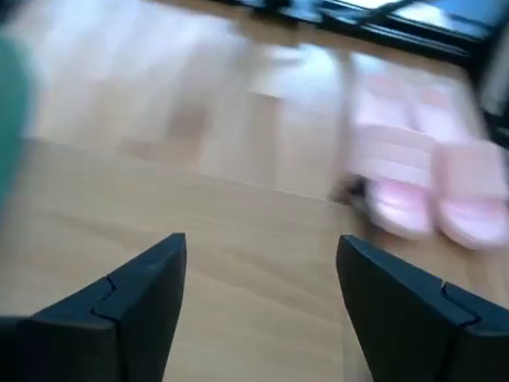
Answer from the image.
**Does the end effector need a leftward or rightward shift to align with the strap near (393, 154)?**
right

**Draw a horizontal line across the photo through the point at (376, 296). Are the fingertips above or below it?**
above

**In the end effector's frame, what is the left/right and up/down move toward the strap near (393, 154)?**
right 17.8cm, then down 4.9cm

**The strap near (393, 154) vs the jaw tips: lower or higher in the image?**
higher

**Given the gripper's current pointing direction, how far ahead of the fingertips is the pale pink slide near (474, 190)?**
28.8cm

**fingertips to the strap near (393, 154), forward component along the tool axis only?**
30.7cm

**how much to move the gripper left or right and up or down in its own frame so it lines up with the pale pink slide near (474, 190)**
right 27.0cm, then down 8.7cm

